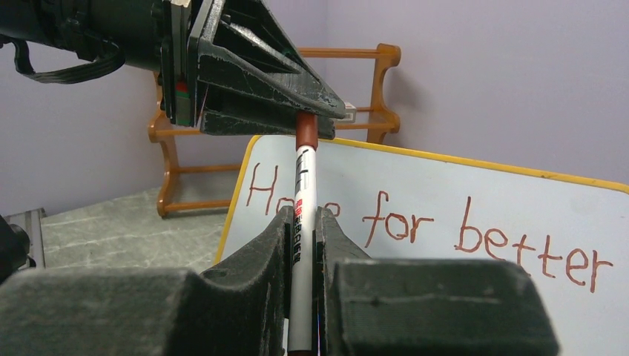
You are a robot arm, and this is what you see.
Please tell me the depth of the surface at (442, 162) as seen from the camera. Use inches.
Approximately 11.3 in.

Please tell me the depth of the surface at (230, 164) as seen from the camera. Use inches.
Approximately 30.9 in.

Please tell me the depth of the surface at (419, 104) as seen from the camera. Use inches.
Approximately 28.8 in.

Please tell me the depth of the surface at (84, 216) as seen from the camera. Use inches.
Approximately 23.9 in.

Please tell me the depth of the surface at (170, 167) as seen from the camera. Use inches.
Approximately 27.1 in.

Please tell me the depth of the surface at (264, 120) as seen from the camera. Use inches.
Approximately 7.3 in.

